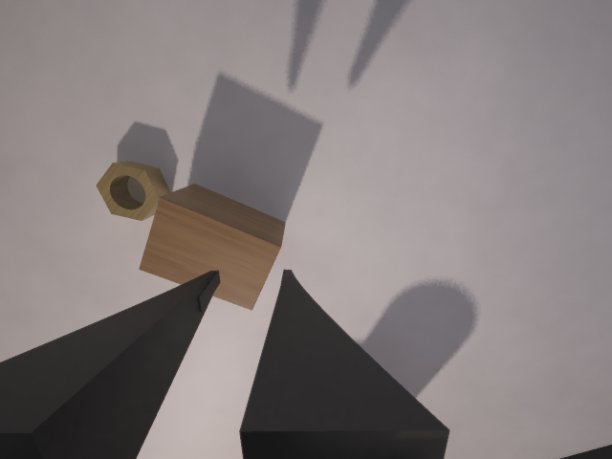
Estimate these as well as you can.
pointing line of jaws within 0.04 metres of the nut
(yes/no) Answer: No.
pointing line of jaws within 0.046 metres of the block
(yes/no) Answer: Yes.
You're trying to reach the surface at x=550, y=366. Move left or right? Answer: Right.
Does the surface at x=87, y=12 appear on the left or right relative to the tool tip? Answer: Left.
how much further does the gripper need to advance to be level with the nut Answer: Approx. 0.055 metres.
What's the vertical misalignment between the gripper heading and the surface at x=606, y=122, seen in the wrist cam? Answer: Up: 0.072 metres.
How much lateral travel brings the tool tip in line with the surface at x=606, y=122? Answer: Right: 0.220 metres.
Tell me how much farther the gripper must advance to line up with the block. Answer: Approx. 0.019 metres.
